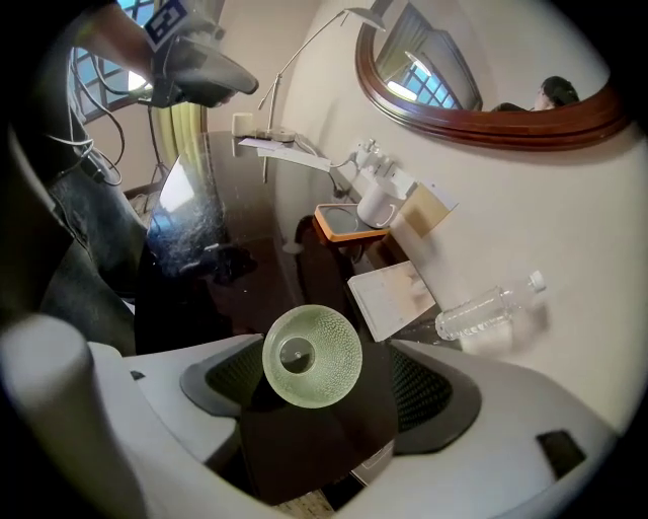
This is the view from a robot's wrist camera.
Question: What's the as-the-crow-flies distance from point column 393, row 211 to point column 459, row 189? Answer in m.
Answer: 0.151

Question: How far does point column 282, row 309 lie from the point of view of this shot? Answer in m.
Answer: 0.207

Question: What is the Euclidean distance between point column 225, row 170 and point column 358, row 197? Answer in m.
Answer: 0.406

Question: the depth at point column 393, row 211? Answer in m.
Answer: 0.301

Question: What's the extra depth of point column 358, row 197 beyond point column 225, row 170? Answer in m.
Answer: 0.126

